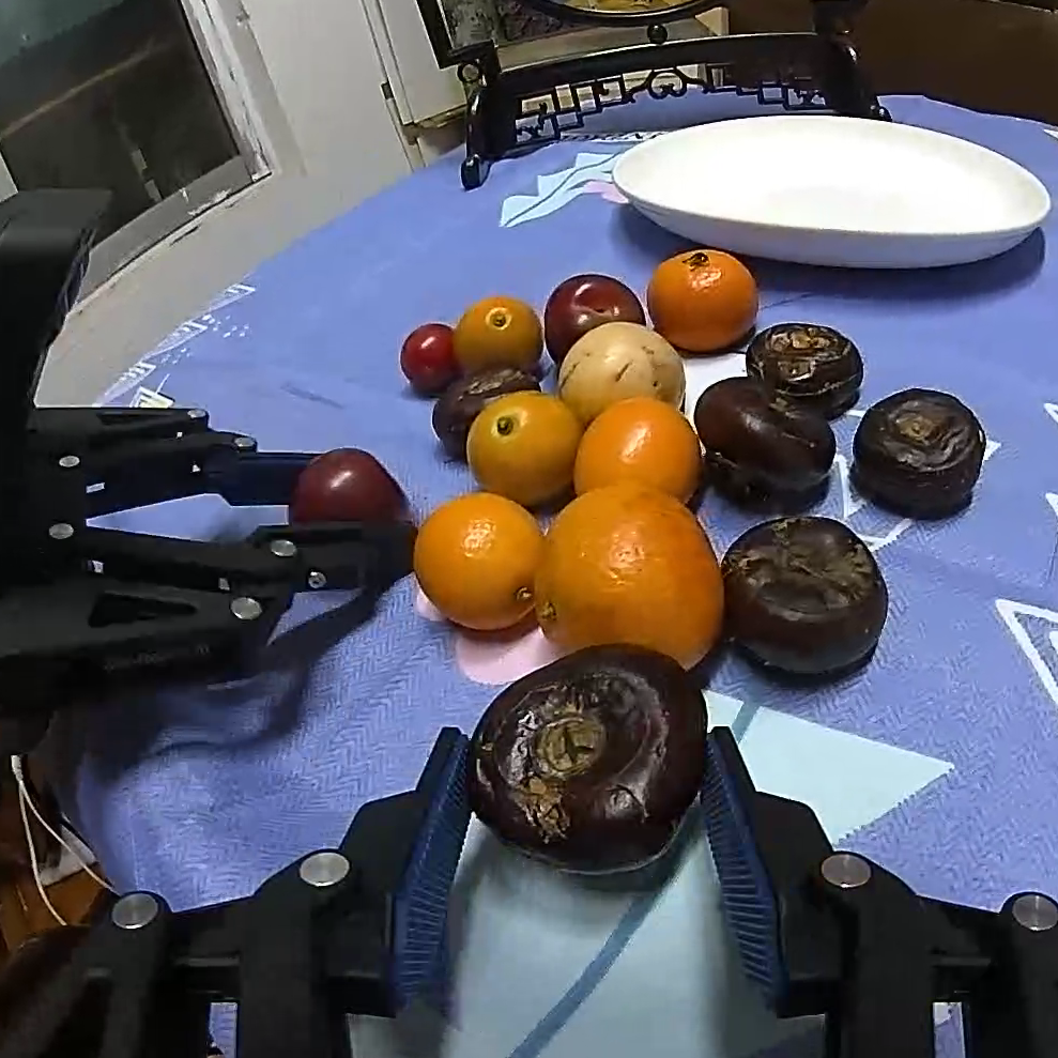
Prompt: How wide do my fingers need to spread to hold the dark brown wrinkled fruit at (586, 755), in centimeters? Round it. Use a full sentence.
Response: Edge to edge, the dark brown wrinkled fruit at (586, 755) spans 4cm.

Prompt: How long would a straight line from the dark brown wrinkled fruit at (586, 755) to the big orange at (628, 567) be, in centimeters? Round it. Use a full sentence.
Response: The Euclidean distance from the dark brown wrinkled fruit at (586, 755) to the big orange at (628, 567) measures 4cm.

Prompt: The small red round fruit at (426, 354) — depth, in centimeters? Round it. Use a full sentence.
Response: The distance from the camera to the small red round fruit at (426, 354) is 26cm.

